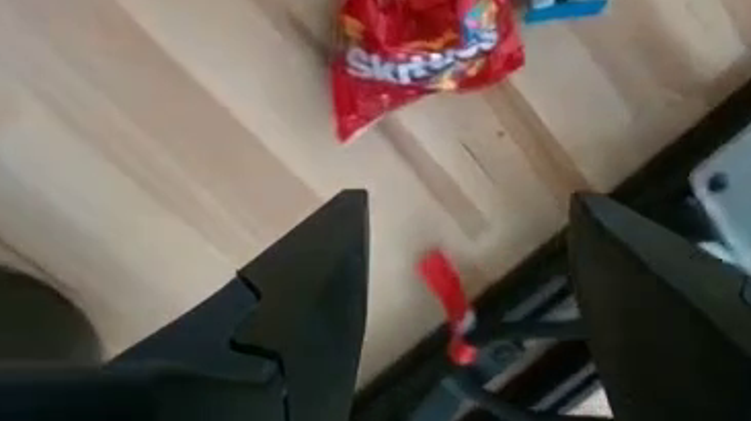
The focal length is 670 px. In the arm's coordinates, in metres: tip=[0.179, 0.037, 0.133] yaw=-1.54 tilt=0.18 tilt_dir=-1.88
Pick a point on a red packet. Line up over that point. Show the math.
Red packet: at (427, 44)
Where the gripper would land: (395, 22)
Error right in the image ≈ 0.010 m
Error up in the image ≈ -0.007 m
Image right, in the arm's axes = (cos(yaw), sin(yaw)) = (cos(-1.54), sin(-1.54)) = (0.031, -1.000)
Image up, in the arm's axes = (-sin(yaw), cos(yaw)) = (1.000, 0.031)
Move = error right × image right + error up × image up = 0.010 × (0.031, -1.000) + (-0.007) × (1.000, 0.031) = (-0.007, -0.010) m
New position = tip + move = (0.179, 0.037) + (-0.007, -0.010) = (0.172, 0.027) m
Distance to move = √((-0.007)² + (-0.010)²) = 0.012 m
Lined up before moving (within 0.02 m)? 0.012 < 0.02, so yes
